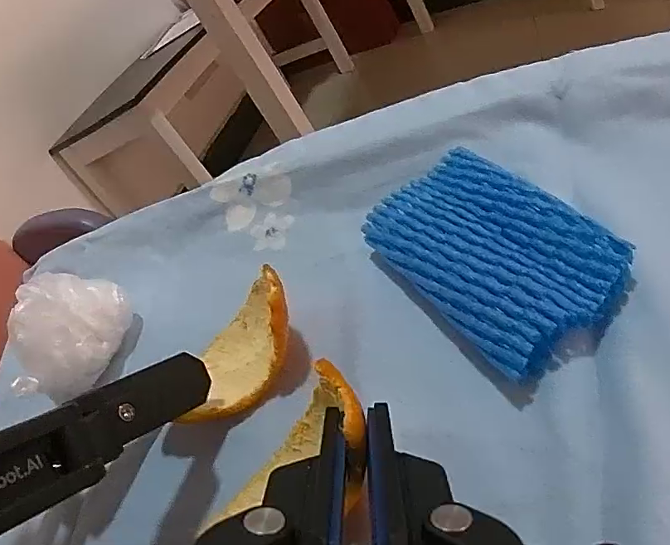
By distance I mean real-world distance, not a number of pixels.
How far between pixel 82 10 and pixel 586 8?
137.3 centimetres

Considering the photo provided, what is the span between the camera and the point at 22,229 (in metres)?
0.745

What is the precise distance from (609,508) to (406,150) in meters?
0.159

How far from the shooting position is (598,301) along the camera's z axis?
0.405 ft

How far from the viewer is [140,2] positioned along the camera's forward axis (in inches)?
47.76

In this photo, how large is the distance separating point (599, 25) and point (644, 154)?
131.6cm

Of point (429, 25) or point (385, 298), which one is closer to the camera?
point (385, 298)

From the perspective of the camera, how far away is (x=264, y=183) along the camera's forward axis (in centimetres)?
24.1

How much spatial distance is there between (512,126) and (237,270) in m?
0.135

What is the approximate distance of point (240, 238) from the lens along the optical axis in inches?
9.47

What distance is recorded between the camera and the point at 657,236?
135 mm

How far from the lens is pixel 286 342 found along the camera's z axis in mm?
173

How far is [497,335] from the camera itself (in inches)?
5.21

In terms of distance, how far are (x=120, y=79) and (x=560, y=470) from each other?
123.7 centimetres

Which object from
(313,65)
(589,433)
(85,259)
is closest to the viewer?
(589,433)

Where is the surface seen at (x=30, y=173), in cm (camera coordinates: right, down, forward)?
(-63.6, -21.1, 91.6)

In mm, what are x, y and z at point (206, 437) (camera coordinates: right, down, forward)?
(-48, 61, 178)

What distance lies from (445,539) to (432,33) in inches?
66.34

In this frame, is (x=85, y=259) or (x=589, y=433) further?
(x=85, y=259)

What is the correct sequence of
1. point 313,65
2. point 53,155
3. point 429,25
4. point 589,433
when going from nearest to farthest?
point 589,433 → point 53,155 → point 429,25 → point 313,65

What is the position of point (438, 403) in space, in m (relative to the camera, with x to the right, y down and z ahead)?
(0.030, 0.038, 0.143)

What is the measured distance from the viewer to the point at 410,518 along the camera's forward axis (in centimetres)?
7.8

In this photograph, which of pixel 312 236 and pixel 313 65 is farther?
pixel 313 65
